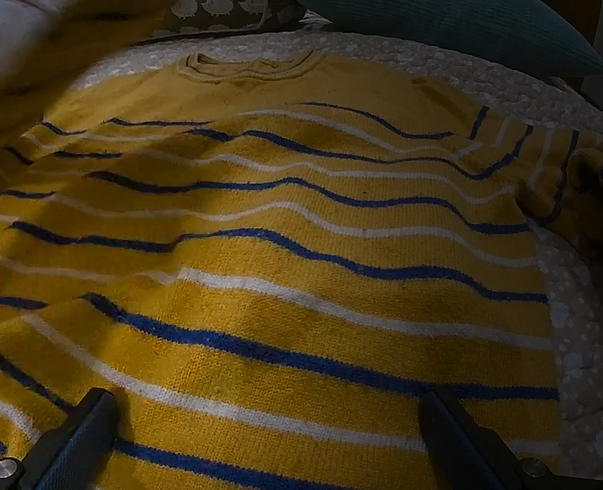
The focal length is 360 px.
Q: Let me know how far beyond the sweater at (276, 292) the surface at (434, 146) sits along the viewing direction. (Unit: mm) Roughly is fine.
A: 78
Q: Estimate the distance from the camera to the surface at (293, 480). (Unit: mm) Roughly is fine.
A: 82
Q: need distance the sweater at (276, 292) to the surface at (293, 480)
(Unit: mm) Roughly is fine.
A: 59
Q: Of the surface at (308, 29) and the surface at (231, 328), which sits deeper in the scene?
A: surface at (308, 29)
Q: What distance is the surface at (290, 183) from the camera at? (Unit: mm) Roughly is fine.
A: 161
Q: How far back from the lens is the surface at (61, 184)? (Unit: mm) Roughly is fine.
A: 184
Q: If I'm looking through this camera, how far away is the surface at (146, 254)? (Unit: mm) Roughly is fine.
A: 139
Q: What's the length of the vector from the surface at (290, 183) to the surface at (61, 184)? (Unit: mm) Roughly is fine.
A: 142
